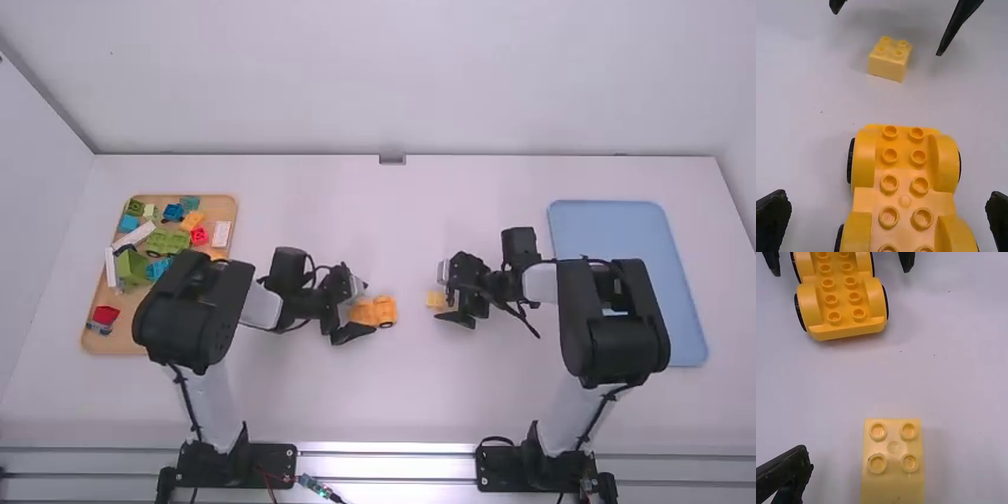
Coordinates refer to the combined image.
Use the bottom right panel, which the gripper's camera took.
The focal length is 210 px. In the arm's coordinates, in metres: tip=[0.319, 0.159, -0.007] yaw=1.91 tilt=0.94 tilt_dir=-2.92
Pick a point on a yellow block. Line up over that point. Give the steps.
Yellow block: pixel (893, 462)
Spot straight below the gripper: (907, 458)
Gap right in the picture ~ -0.007 m
Gap up in the picture ~ -0.003 m
Picture right, in the arm's axes = (cos(yaw), sin(yaw)) = (cos(1.91), sin(1.91)) = (-0.333, 0.943)
Picture up, in the arm's axes = (-sin(yaw), cos(yaw)) = (-0.943, -0.333)
Move = gap right * picture right + gap up * picture up = -0.007 * (-0.333, 0.943) + (-0.003) * (-0.943, -0.333) = (0.005, -0.006) m
New position = tip + move = (0.319, 0.159) + (0.005, -0.006) = (0.324, 0.153) m
Distance to move = sqrt(0.005**2 + (-0.006)**2) = 0.008 m
Lined up already (within 0.02 m)? 0.008 < 0.02, so yes
